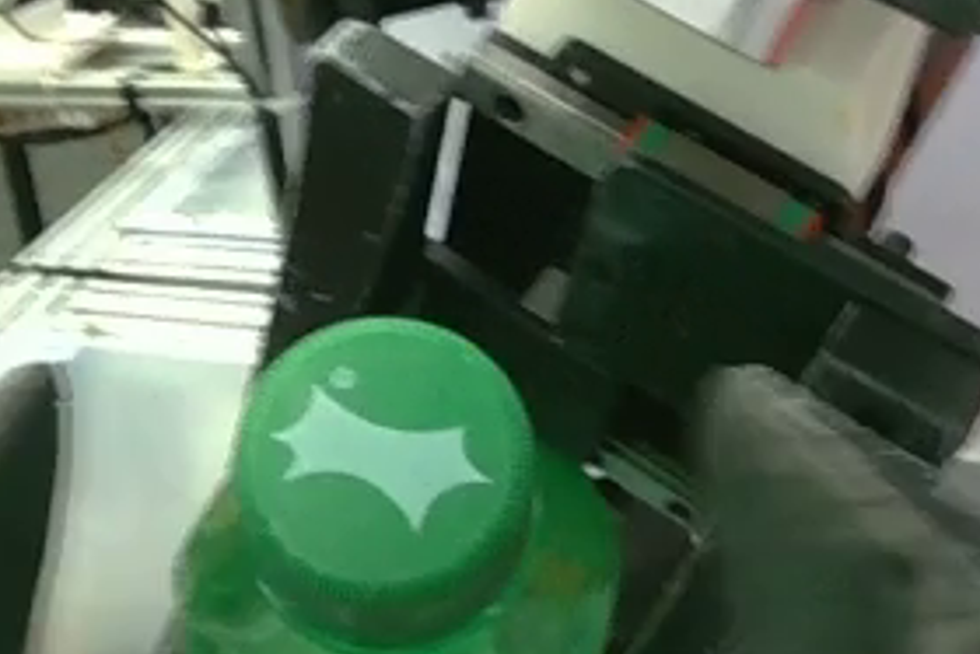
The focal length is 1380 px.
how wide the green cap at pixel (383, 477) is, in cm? 3 centimetres.
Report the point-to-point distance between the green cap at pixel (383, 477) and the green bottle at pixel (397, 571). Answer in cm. 1 centimetre.
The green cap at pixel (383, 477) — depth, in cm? 13 centimetres.
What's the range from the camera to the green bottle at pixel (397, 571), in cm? 13 centimetres.
